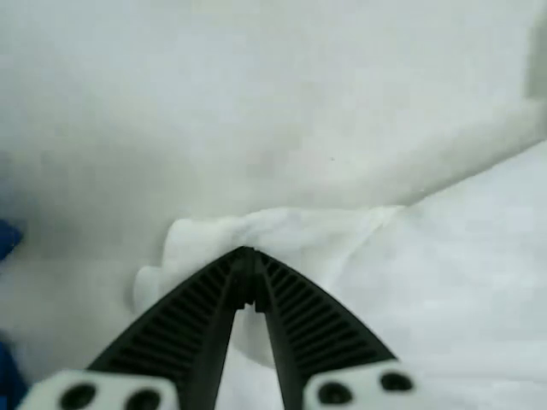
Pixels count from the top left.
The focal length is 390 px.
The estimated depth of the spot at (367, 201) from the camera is 0.12 metres.
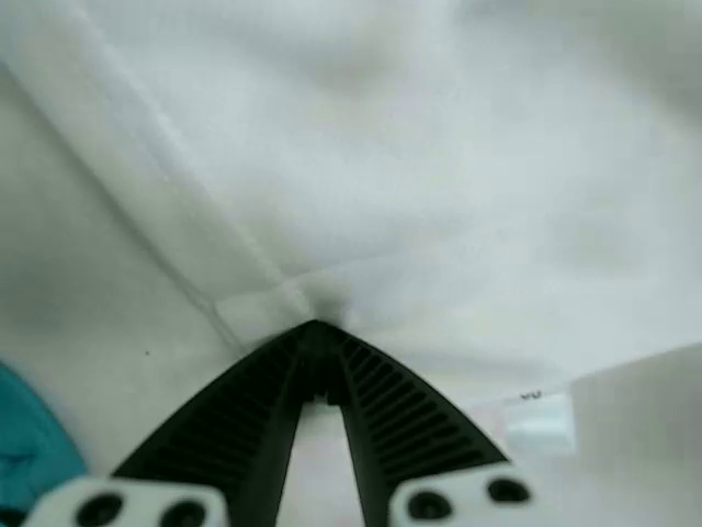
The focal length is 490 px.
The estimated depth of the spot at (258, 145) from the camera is 0.10 metres.
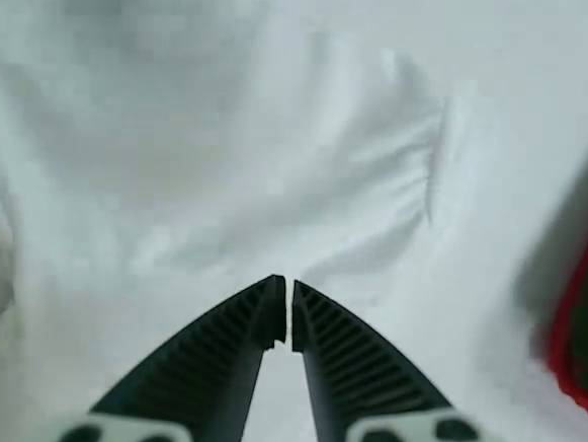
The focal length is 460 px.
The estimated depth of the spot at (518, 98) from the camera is 0.22 metres.
